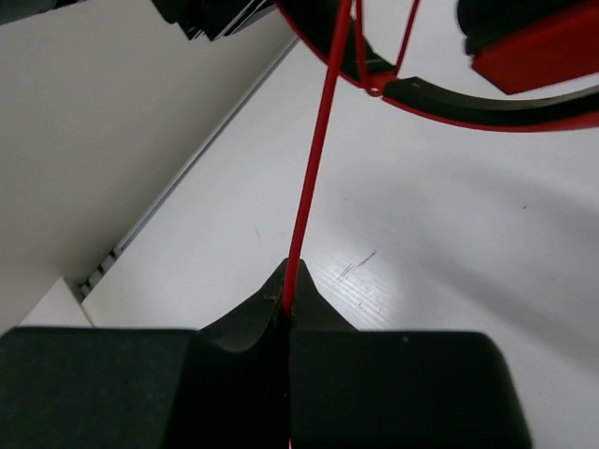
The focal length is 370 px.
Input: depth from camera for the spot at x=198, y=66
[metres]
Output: 0.551 metres from the camera.
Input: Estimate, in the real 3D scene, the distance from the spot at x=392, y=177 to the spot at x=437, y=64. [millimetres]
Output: That's roughly 171 millimetres.
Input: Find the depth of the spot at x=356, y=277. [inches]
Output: It's 15.6 inches away.
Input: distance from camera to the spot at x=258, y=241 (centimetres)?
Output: The spot at x=258, y=241 sits about 46.4 centimetres away.
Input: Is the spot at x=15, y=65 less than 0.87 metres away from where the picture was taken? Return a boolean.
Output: True
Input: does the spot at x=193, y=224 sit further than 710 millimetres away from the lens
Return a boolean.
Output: False
